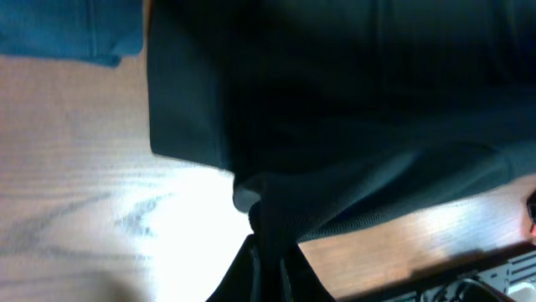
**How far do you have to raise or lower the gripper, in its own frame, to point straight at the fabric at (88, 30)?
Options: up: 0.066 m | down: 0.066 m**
up: 0.066 m

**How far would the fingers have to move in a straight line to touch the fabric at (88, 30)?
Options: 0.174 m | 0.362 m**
0.174 m

